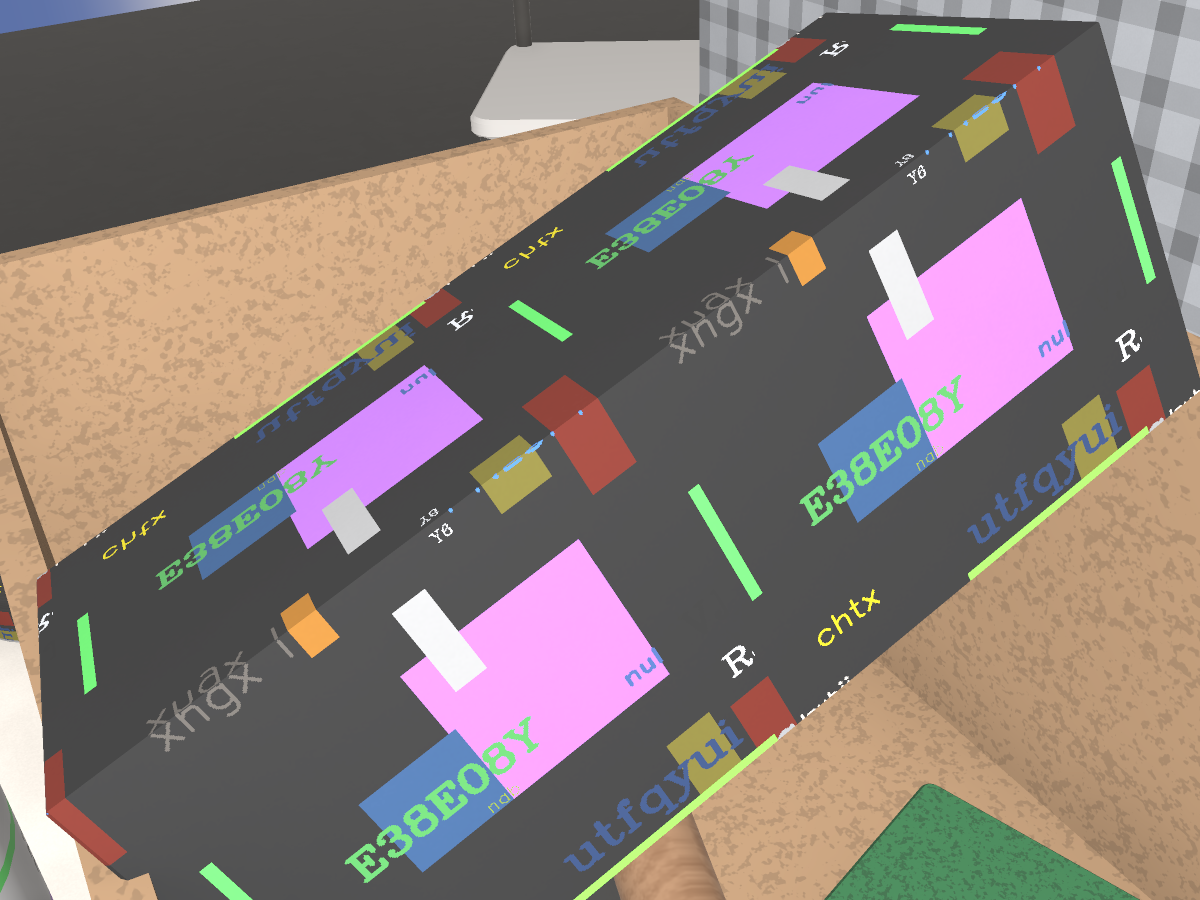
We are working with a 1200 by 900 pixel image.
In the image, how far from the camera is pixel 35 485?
39.1 cm

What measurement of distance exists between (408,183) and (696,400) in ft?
0.815

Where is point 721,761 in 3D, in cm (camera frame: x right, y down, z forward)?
(2.1, 5.5, 21.4)

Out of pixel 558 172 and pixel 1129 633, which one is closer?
pixel 1129 633

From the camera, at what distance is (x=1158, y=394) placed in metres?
0.230

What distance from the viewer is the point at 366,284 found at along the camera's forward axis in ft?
1.372

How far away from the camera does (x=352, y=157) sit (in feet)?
9.936

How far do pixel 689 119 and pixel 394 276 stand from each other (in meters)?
0.193

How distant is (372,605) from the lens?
0.176m

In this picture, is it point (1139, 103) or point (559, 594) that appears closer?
point (559, 594)

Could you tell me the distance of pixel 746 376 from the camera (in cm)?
19.0

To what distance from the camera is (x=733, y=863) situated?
1.219ft

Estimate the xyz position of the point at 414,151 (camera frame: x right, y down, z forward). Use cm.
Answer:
(-46.1, -74.3, 304.6)

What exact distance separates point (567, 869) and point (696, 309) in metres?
0.097

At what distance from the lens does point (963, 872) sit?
327mm

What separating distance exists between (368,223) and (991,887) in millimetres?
276

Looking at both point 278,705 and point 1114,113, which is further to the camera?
point 1114,113
